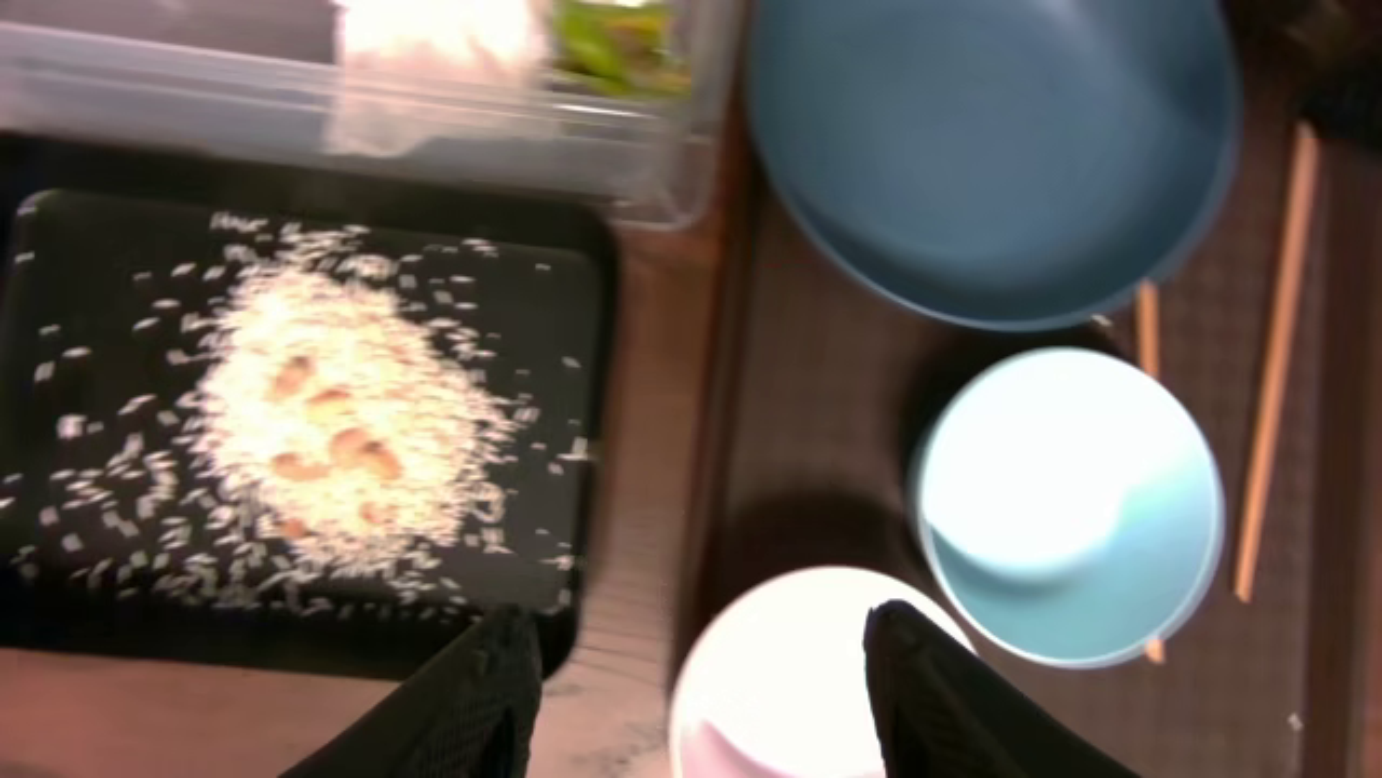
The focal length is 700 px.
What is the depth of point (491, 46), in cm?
29.8
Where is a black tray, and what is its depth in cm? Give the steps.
Location: (113, 225)
Edges: (269, 665), (311, 174)
Apparent size = sqrt((311 - 269)^2 + (665 - 174)^2) = 493 px
Actual size ≈ 20.3 cm
Distance from the camera = focal length * actual size / apparent size = 700 * 20.3 / 493 = 28.8 cm
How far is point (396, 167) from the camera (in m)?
0.281
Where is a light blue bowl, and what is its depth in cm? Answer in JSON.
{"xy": [1067, 493], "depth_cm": 30.1}
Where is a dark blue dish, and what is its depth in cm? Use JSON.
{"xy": [996, 137], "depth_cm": 32.6}
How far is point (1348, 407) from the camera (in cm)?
32.2
